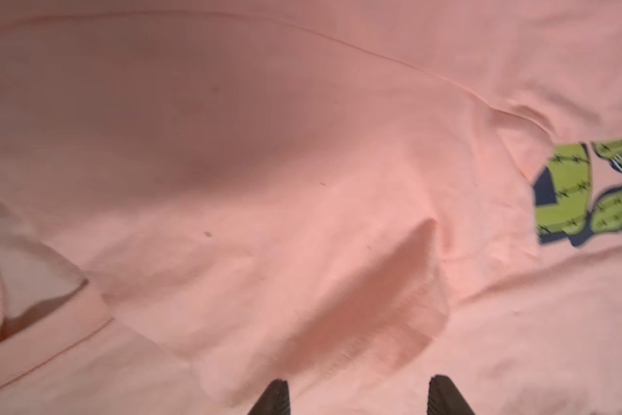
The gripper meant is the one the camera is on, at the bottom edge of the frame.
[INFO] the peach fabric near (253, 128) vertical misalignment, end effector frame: up by 57 mm
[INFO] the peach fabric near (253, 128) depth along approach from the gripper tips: 73 mm
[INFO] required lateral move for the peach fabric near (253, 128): left
